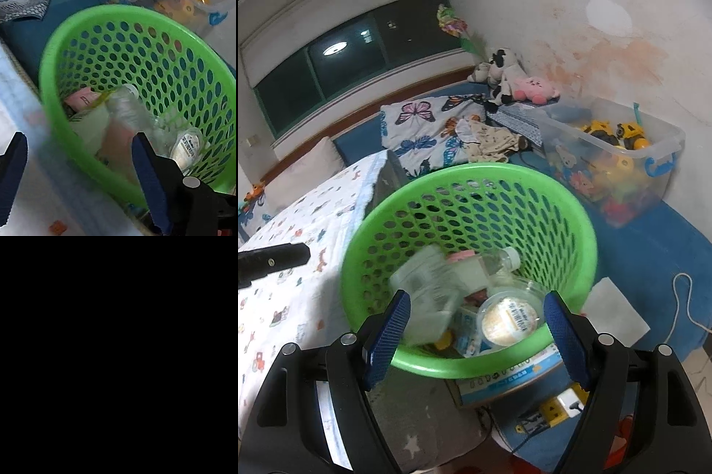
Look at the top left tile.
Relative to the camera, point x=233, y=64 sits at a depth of 33.2 inches.
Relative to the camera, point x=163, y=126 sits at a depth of 17.0 inches.
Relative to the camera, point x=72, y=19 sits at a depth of 10.0 inches.
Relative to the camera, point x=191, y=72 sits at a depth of 14.2 inches.
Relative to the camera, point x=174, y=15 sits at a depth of 24.5 inches.
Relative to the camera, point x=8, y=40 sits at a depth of 23.6 inches.
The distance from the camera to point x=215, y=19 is 24.3 inches.
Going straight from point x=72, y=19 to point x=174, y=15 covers 18.2 inches.
